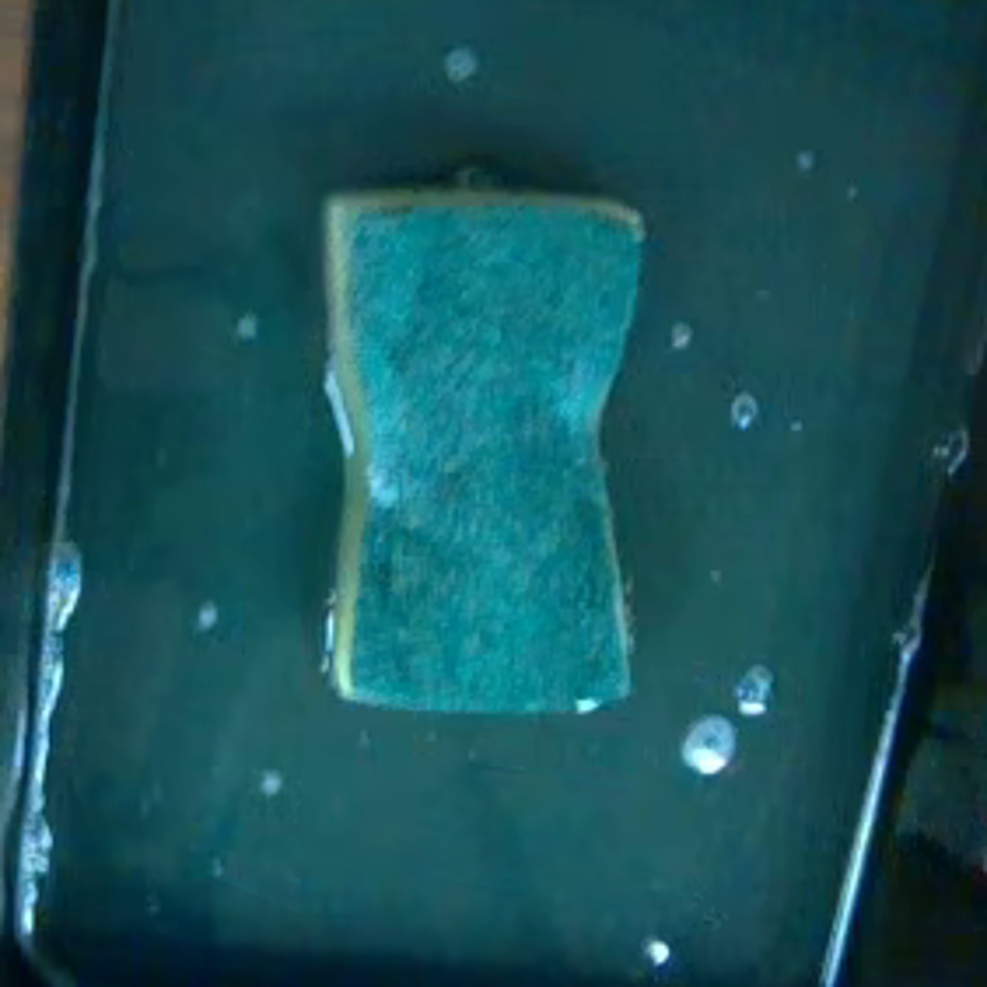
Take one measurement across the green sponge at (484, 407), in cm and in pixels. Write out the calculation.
Actual size ≈ 9.1 cm
Edge pixels: (484, 194), (484, 708)
Size in pixels = 708 - 194 = 514 px
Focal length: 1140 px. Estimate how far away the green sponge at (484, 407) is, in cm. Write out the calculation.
Distance from the camera = focal length × actual size / size in pixels = 1140 × 9.1 / 514 = 20.2 cm
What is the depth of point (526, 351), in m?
0.199
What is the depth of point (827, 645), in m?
0.241
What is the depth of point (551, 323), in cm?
19.9
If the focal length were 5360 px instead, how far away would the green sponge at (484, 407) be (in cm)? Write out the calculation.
Distance from the camera = focal length × actual size / size in pixels = 5360 × 9.1 / 514 = 94.9 cm
